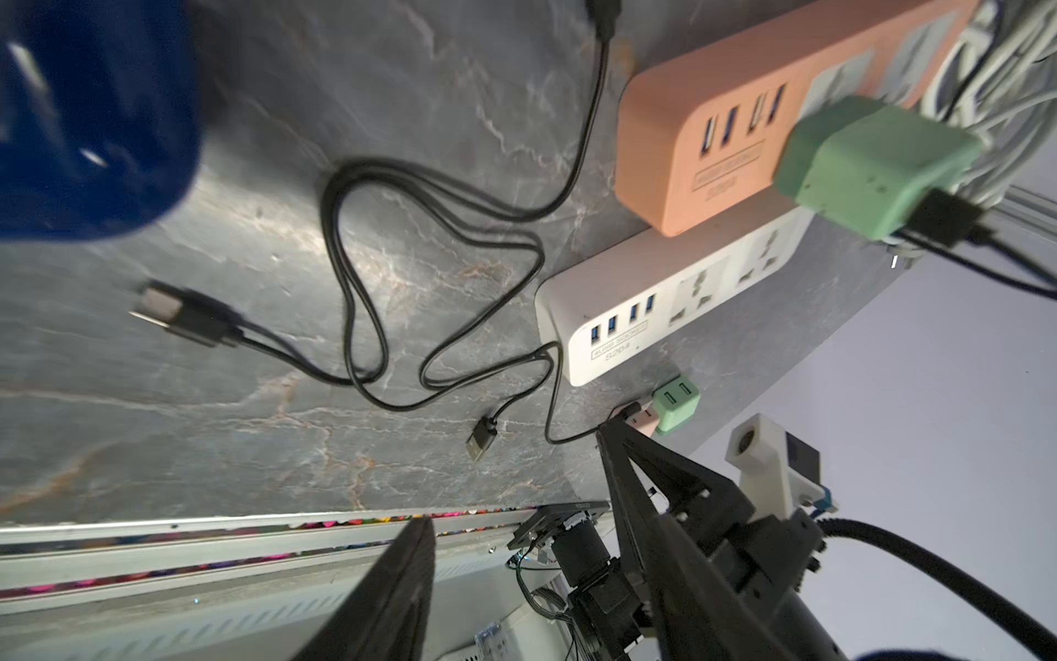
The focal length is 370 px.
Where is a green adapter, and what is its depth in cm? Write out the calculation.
Pixel: (864, 161)
Opposite edges: (846, 227), (902, 108)
Span in pixels = √((902 - 846)² + (227 - 108)²) = 132 px
Real span ≈ 4.7 cm
Distance = focal length × real span / span in pixels = 370 × 4.7 / 132 = 13.2 cm
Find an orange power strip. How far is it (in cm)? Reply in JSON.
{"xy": [713, 108], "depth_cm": 11.7}
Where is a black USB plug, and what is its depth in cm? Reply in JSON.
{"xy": [196, 318], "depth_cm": 10.6}
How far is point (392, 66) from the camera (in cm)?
9.5
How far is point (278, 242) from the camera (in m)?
0.11
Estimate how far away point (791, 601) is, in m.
0.14
